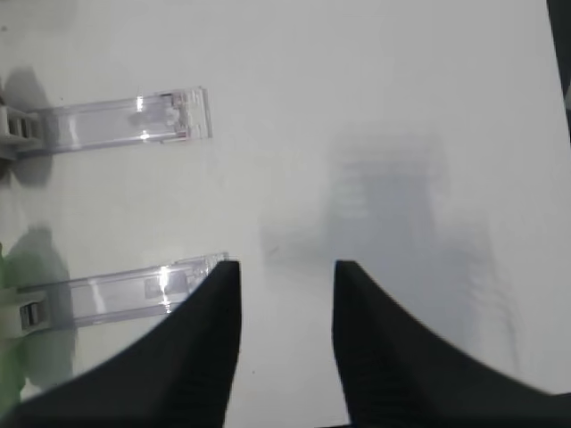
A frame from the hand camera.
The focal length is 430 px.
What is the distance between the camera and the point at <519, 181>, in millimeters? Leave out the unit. 332
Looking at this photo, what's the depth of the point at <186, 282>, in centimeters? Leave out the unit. 31.9
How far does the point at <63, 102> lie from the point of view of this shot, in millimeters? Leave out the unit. 320
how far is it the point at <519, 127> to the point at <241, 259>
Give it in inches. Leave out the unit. 9.2
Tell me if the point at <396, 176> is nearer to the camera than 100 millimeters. no
